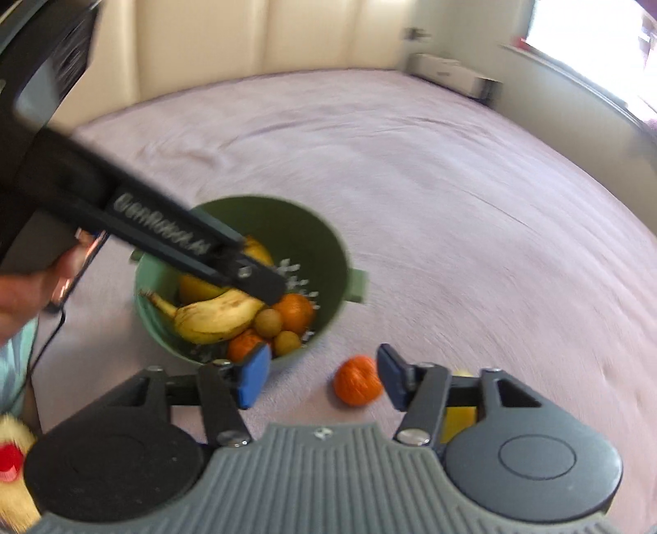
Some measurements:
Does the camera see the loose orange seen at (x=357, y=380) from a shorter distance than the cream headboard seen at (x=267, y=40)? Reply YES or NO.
YES.
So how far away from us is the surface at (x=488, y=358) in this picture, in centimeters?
About 30.2 centimeters.
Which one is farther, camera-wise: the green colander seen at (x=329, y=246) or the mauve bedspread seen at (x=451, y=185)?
The mauve bedspread.
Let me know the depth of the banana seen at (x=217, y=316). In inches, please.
About 9.3 inches.
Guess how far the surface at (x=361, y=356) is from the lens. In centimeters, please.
About 27.6 centimeters.
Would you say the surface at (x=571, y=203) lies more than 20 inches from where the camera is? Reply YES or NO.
YES.
